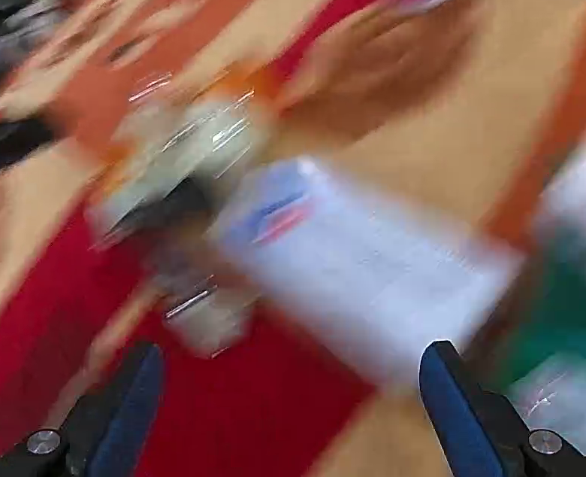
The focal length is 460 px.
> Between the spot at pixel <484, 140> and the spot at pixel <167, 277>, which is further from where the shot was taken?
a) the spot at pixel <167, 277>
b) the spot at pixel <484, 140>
a) the spot at pixel <167, 277>
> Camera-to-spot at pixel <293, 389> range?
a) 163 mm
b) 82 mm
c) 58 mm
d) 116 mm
a) 163 mm
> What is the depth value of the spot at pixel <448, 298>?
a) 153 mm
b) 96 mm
a) 153 mm
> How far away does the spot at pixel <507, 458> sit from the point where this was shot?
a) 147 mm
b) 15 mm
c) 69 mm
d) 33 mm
c) 69 mm
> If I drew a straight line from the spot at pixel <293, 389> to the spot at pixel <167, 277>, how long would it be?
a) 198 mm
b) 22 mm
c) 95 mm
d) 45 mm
c) 95 mm
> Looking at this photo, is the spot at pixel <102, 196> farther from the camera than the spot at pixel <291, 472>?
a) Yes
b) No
a) Yes
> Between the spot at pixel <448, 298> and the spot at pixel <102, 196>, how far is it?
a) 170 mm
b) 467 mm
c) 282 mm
a) 170 mm
